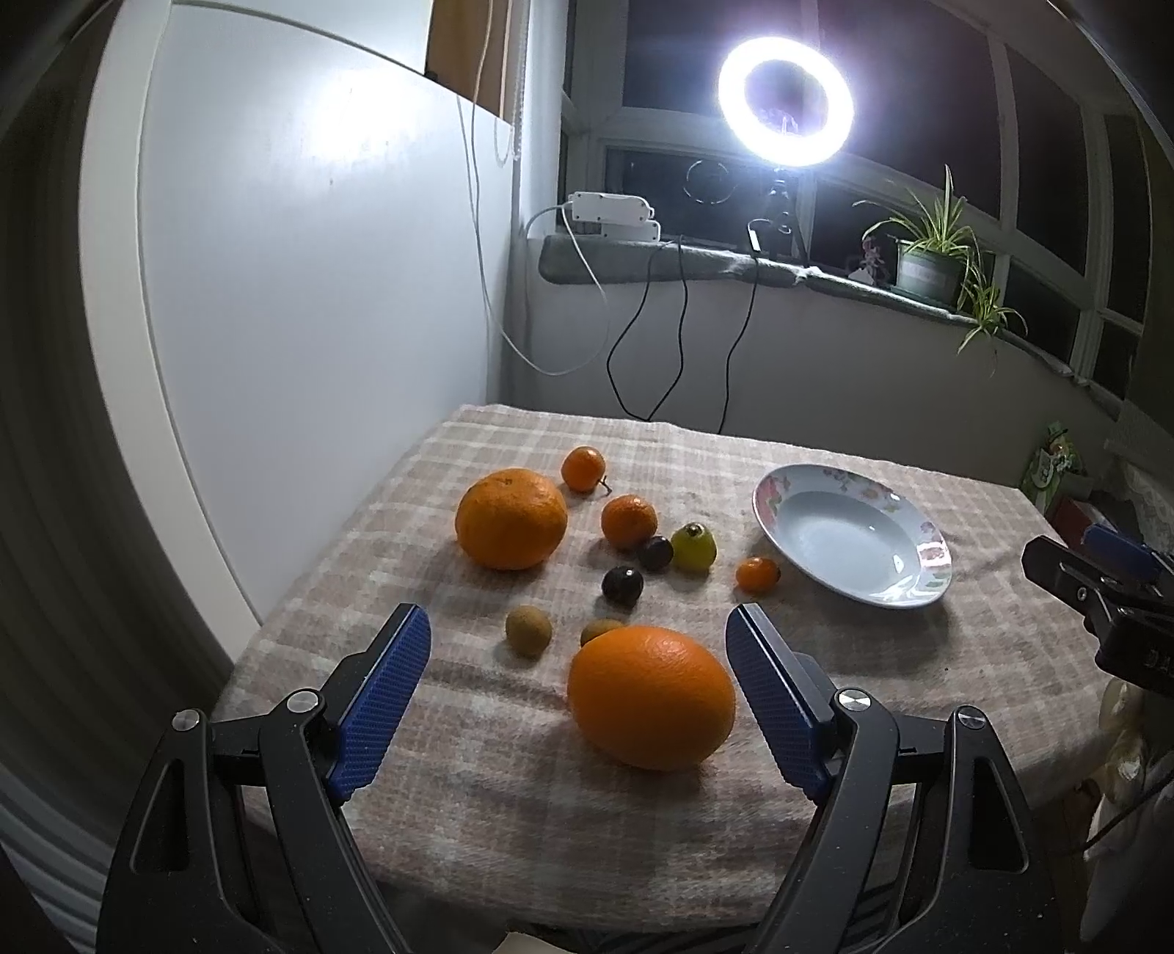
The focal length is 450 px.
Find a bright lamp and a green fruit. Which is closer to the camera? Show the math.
Bright lamp: pixel (792, 150), depth: about 58.1 cm
Green fruit: pixel (695, 551), depth: about 29.5 cm
Depths: 29.5 < 58.1
Answer: green fruit
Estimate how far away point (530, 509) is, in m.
0.276
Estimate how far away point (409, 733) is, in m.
0.188
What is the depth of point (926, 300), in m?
0.595
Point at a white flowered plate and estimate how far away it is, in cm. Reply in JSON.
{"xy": [853, 534], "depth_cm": 33.1}
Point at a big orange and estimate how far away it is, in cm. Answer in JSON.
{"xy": [650, 697], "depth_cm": 16.1}
